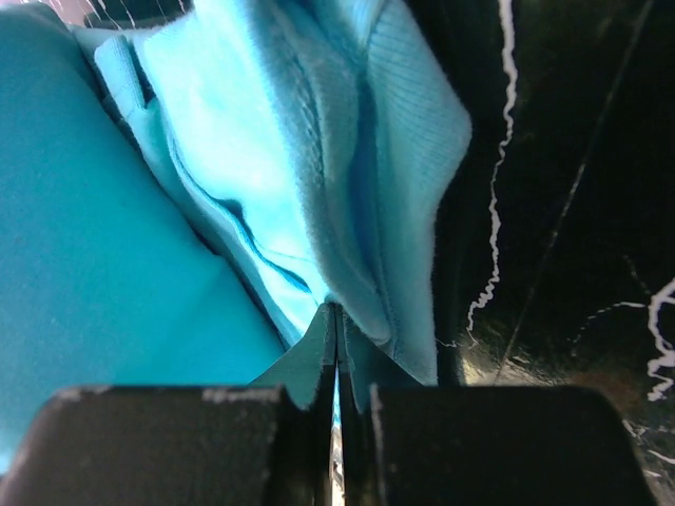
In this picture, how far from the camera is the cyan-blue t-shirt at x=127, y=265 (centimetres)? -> 14.0 cm
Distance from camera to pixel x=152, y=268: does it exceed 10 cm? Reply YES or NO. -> YES
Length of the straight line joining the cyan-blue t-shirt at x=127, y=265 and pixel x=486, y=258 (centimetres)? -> 12.0 cm
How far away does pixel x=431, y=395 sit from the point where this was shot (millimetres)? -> 34 mm
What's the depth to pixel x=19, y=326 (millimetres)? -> 119 mm
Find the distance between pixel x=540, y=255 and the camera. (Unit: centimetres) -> 6.2 cm
